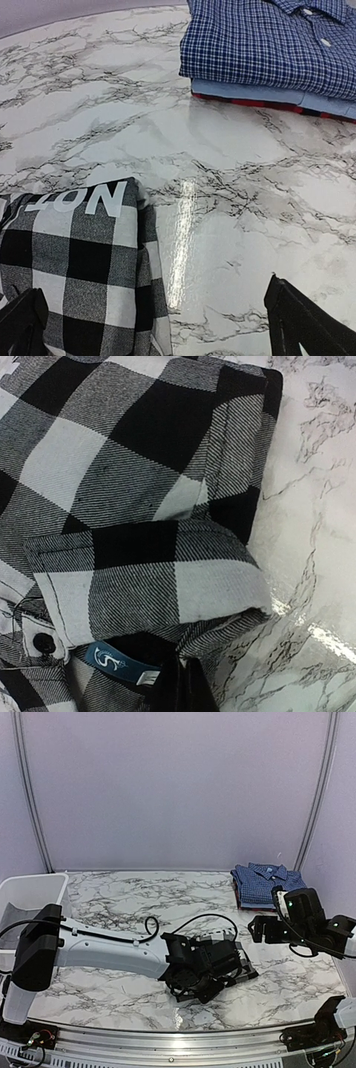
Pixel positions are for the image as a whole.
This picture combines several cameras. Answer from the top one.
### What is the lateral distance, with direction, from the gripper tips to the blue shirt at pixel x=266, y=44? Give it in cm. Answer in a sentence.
In the left-right direction, the blue shirt at pixel x=266, y=44 is displaced from the claw by 11.4 cm right.

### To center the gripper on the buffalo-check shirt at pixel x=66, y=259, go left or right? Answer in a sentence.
Measured against the claw, the buffalo-check shirt at pixel x=66, y=259 lies left.

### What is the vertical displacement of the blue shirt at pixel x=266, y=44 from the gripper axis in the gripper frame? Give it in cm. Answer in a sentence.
In the tool frame, the up-or-down offset from the tool line to the blue shirt at pixel x=266, y=44 is 11.1 cm up.

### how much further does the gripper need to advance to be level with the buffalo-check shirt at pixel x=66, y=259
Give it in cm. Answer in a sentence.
Counting only the direction the gripper points, the buffalo-check shirt at pixel x=66, y=259 is ahead of the jaw tips by 9.1 cm.

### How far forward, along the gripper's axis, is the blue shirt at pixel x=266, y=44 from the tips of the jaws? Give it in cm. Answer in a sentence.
The blue shirt at pixel x=266, y=44 lies ahead of the gripper tips, along the gripper axis, by 18.0 cm.

